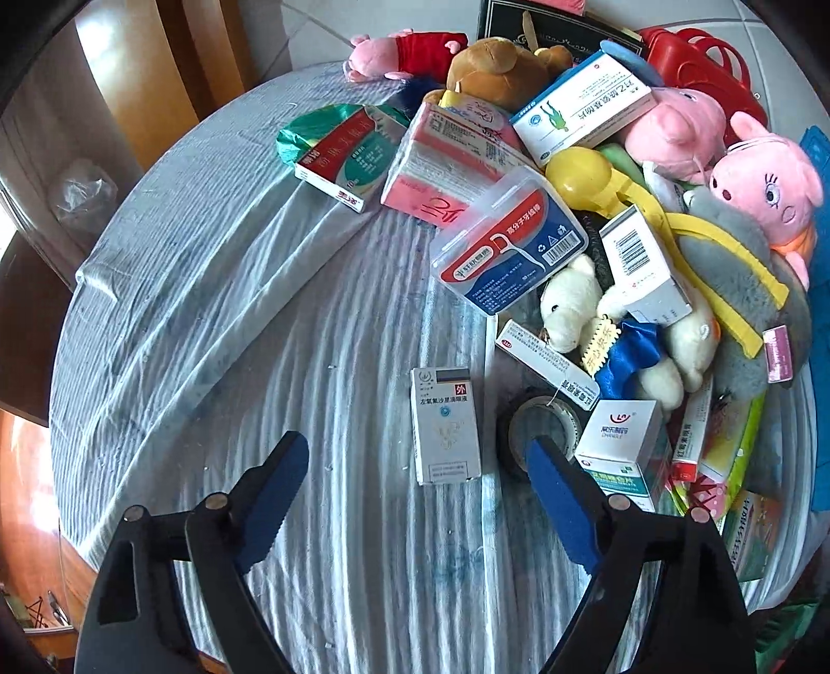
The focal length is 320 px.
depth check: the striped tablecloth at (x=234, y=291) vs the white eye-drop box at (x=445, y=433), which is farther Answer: The striped tablecloth.
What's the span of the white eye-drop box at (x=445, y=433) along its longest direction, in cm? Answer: Around 6.3 centimeters.
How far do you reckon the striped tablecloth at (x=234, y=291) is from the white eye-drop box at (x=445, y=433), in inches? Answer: Around 7.6 inches.
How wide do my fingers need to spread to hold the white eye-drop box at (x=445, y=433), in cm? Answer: Around 3.4 centimeters.
